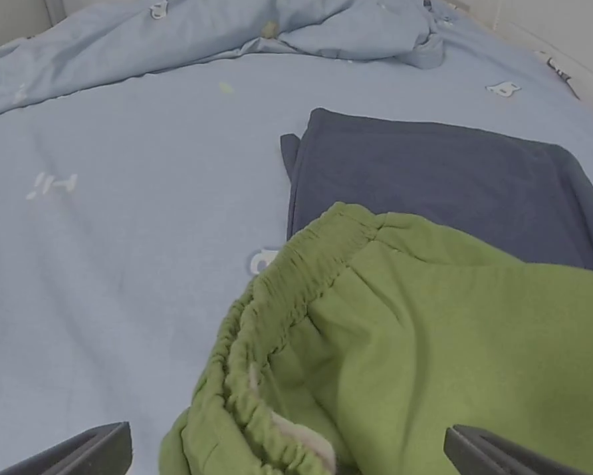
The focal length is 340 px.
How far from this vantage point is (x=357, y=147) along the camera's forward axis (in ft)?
0.91

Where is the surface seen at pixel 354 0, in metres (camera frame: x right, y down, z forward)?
(0.091, -0.364, 0.473)

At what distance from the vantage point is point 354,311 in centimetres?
15.8

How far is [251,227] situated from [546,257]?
195 mm

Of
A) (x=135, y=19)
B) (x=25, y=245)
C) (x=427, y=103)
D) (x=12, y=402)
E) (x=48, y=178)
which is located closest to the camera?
(x=12, y=402)

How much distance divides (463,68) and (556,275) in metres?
0.42

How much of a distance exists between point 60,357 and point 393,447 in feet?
0.57

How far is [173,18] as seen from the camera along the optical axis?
0.45 metres

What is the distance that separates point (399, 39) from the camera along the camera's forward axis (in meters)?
0.45

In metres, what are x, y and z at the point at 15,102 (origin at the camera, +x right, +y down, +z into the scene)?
(-0.404, -0.205, 0.394)

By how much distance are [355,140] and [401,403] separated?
21.6cm

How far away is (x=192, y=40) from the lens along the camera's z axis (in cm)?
44.4

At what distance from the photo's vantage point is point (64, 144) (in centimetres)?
31.0

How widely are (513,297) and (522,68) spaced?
0.51 m

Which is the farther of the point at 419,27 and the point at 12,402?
the point at 419,27

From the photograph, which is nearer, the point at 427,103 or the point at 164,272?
the point at 164,272

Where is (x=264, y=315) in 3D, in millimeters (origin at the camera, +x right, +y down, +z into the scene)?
(-13, 32, 141)

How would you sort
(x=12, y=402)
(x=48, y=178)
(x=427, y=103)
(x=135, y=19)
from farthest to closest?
(x=135, y=19), (x=427, y=103), (x=48, y=178), (x=12, y=402)

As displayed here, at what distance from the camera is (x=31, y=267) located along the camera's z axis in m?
0.20

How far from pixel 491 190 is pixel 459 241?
0.259 feet

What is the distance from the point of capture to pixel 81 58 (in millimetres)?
415

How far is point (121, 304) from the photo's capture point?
0.595 feet

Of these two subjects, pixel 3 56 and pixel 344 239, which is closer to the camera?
pixel 344 239
